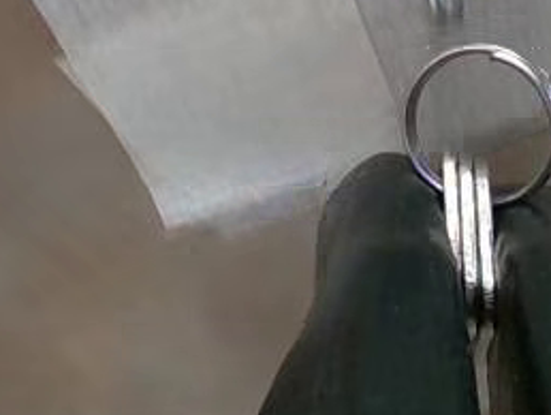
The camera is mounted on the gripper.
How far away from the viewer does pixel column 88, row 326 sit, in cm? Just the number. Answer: 13.4
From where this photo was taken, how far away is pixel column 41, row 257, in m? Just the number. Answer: 0.126
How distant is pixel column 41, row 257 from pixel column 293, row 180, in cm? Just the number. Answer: 3.7
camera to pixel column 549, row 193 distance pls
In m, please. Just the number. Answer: 0.108
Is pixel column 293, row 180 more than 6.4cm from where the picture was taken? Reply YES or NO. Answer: YES
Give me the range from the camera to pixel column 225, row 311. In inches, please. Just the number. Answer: 5.3
